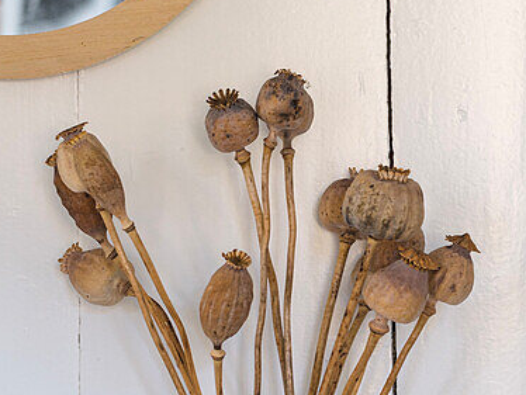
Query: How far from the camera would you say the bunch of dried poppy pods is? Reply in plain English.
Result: It's roughly 1.40 meters from the lens.
